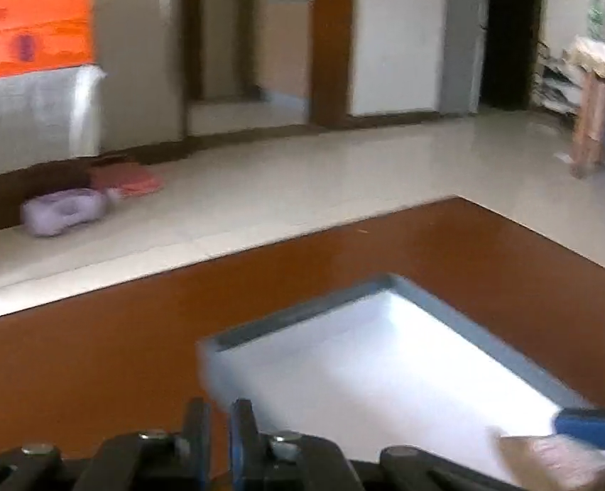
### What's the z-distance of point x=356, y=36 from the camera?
2.74 m

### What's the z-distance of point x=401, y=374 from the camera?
0.37 m

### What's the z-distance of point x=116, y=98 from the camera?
2.03 m

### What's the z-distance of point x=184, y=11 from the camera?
2.13 m

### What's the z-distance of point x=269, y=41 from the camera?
3.35 m

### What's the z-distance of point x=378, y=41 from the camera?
2.85 m

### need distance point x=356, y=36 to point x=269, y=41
0.82 m

